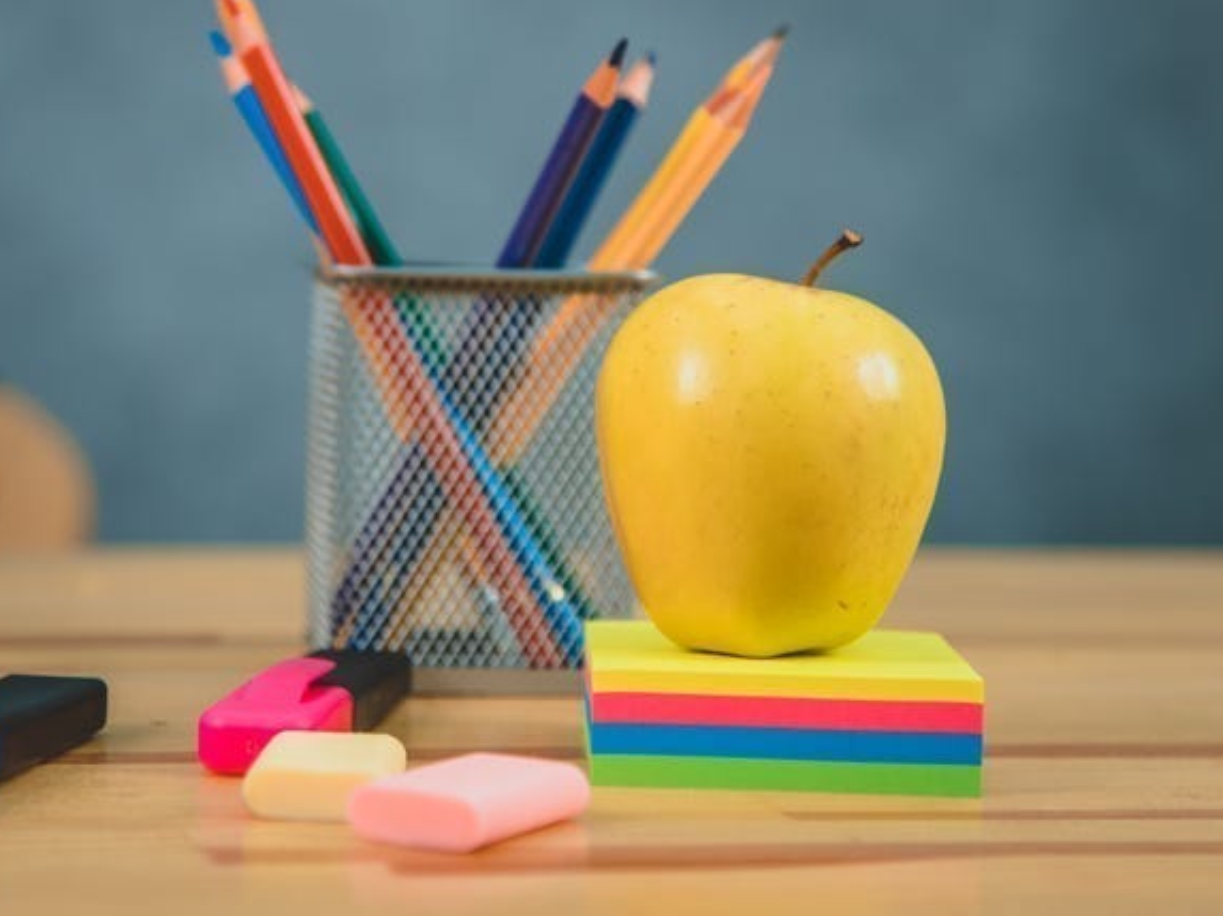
Please work out how wide the metal mesh pencil holder near 459,462 is.
(1) 0.047 m
(2) 0.032 m
(3) 0.069 m
Answer: 3
open gripper how much for the yellow apple near 769,458?
(1) 0.101 m
(2) 0.071 m
Answer: 2
How far off is the orange pencil near 639,242 from the yellow apple near 769,458?
(1) 0.052 m
(2) 0.113 m
Answer: 2
If you measured straight from the colored pencil near 402,359 to the metal mesh pencil holder near 459,462 with a ruler, what would you get?
(1) 0.052 m
(2) 0.028 m
(3) 0.016 m
Answer: 2
